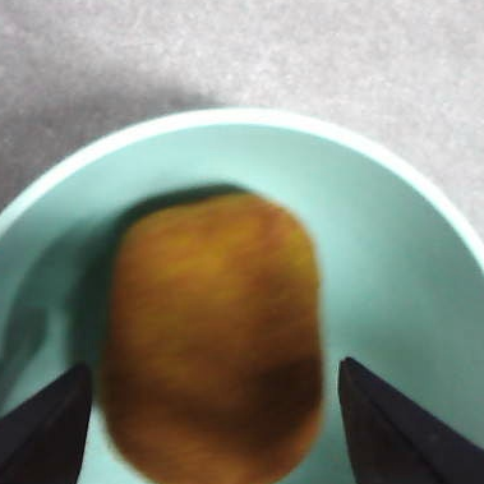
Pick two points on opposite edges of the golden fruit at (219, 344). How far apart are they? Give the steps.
Real span ≈ 4.8 cm
Opposite edges: (105, 344), (321, 344)
Apparent span = 321 - 105 = 216 px
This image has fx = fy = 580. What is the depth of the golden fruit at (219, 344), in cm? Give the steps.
Distance = focal length * real span / apparent span = 580 * 4.8 / 216 = 12.9 cm
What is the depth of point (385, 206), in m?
0.130
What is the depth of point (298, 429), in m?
0.126
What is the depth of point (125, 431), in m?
0.125
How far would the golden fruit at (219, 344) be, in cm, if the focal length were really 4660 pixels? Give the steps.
Distance = focal length * real span / apparent span = 4660 * 4.8 / 216 = 103.6 cm
